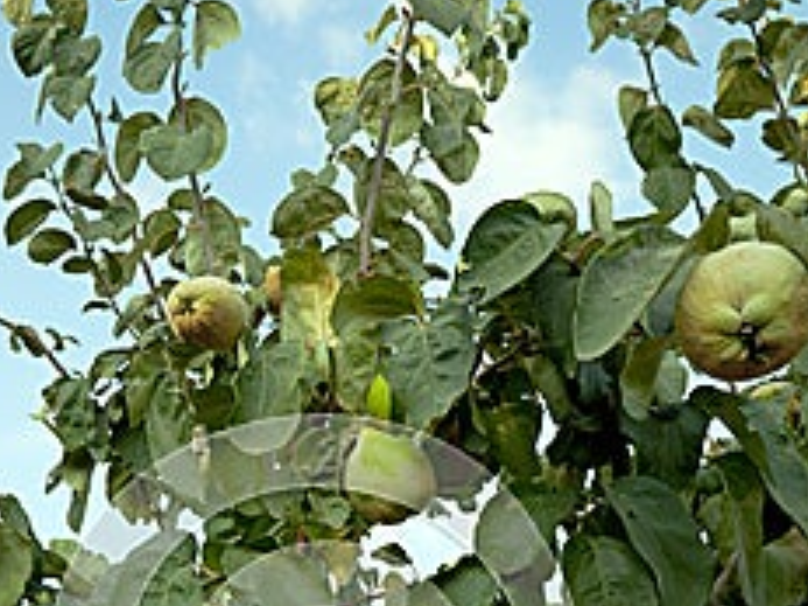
Let me know the depth of the point at (781, 40). (in centimetres) -> Approximately 192 cm
Which is the more distant of the quince fruit seen at (746, 310) and the point at (225, 579)? -> The point at (225, 579)
Along the viewing direction, how far away is the point at (435, 317)? (in centimetres) -> Approximately 148 cm
Estimate how far from the lens the point at (390, 82) is. (in centimetres) -> Approximately 181 cm
Can you measure the quince fruit seen at (746, 310) to the point at (390, 82)? (in centimetres) -> Approximately 56 cm
